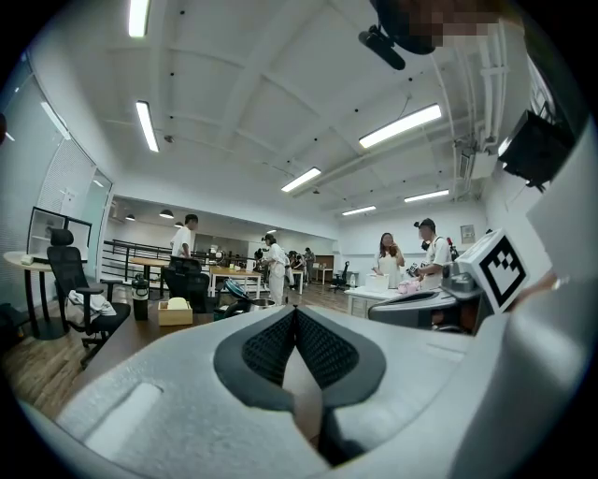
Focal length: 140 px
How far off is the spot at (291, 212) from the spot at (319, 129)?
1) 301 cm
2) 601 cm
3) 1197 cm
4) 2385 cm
1) 301 cm
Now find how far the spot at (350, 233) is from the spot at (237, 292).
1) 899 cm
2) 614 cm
2) 614 cm
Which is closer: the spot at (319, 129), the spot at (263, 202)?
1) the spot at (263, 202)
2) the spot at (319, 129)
2) the spot at (319, 129)
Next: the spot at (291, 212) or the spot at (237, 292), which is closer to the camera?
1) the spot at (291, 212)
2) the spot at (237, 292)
2) the spot at (237, 292)
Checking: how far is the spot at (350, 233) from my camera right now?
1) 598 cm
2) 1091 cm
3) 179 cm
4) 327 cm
1) 598 cm
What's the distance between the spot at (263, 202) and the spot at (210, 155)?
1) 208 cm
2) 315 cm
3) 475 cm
1) 208 cm
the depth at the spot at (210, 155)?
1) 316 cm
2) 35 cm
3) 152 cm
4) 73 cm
1) 316 cm
